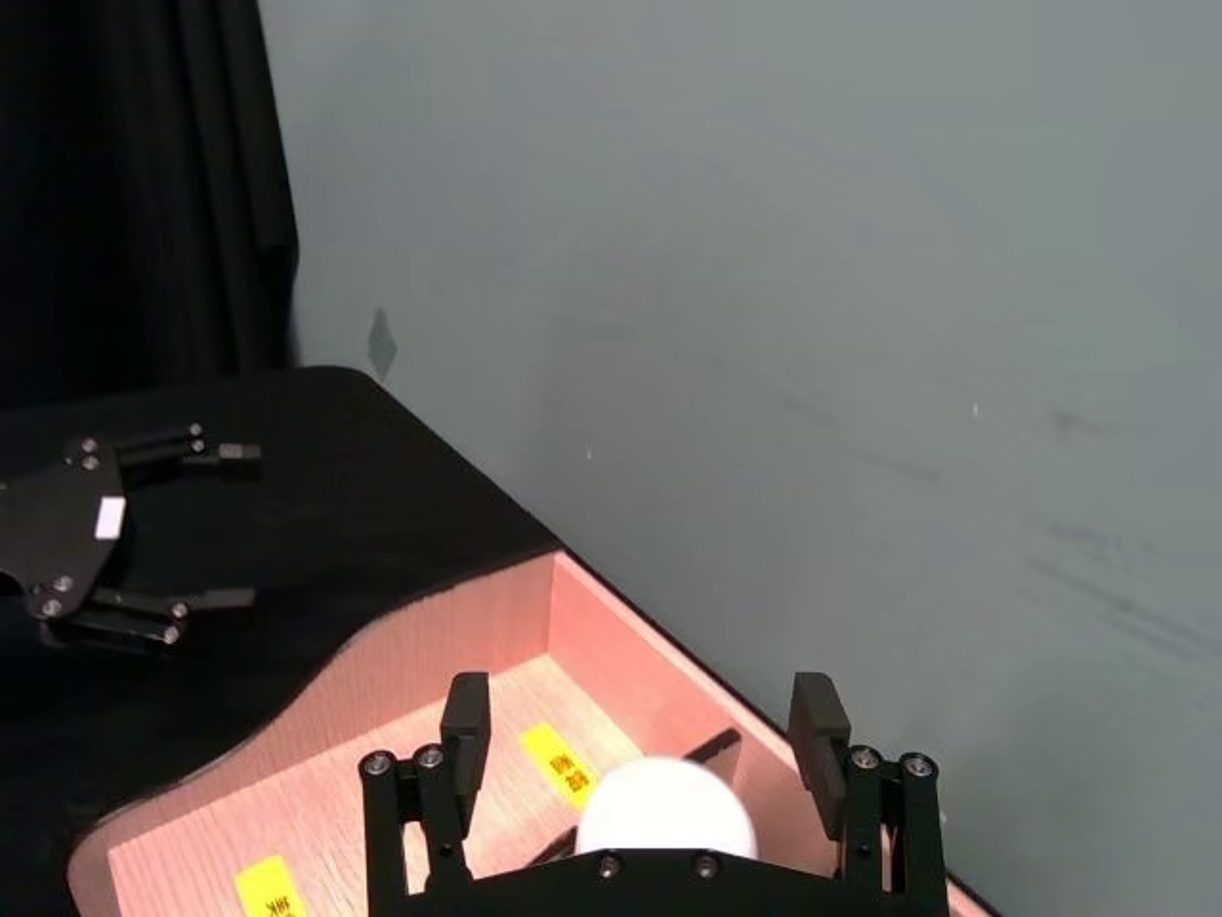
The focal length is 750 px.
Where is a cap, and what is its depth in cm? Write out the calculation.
Position in the image: (663, 812)
Edge pixels: (586, 803), (744, 809)
Apparent size = sqrt((744 - 586)^2 + (809 - 803)^2) = 158 px
True size: about 3.2 cm
Depth = focal length * true size / apparent size = 750 * 3.2 / 158 = 15.2 cm
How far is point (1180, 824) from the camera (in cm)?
27.8
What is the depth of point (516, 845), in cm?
25.6
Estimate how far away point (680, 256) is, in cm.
41.1
